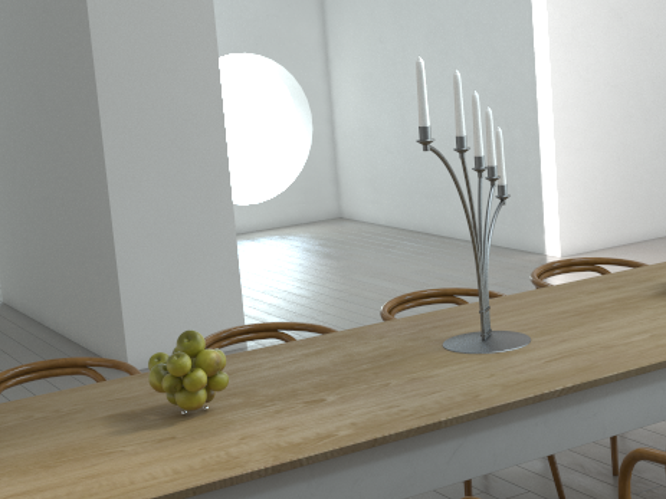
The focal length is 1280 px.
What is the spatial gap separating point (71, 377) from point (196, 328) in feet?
2.36

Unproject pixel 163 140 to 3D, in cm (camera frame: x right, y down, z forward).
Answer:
(-91, -59, 701)

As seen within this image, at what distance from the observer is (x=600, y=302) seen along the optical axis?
4.17m

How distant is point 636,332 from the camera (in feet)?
12.2

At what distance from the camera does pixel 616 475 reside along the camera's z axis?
4801 mm

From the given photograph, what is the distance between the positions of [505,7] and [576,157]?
1232 mm

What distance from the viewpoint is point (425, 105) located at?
3.24m

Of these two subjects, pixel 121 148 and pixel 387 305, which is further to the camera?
pixel 121 148

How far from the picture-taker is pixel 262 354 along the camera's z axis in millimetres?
3887

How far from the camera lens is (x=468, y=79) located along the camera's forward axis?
32.6 ft

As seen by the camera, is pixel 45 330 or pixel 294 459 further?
pixel 45 330

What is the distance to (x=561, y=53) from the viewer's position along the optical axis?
29.7 ft

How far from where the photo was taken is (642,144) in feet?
31.2

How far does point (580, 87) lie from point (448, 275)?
1700 millimetres

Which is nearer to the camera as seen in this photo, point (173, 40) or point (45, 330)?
point (173, 40)

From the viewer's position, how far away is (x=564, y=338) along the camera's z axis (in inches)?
147

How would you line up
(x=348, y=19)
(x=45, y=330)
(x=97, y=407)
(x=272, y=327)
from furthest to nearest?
1. (x=348, y=19)
2. (x=45, y=330)
3. (x=272, y=327)
4. (x=97, y=407)

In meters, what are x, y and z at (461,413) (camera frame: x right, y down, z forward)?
(0.32, 0.40, 3.12)

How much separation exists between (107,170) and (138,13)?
2.79 ft

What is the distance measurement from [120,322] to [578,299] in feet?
11.4

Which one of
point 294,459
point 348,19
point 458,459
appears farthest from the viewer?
point 348,19

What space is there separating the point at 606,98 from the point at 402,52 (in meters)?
2.12

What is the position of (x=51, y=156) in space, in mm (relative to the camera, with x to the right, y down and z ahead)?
(-1669, -558, 7740)
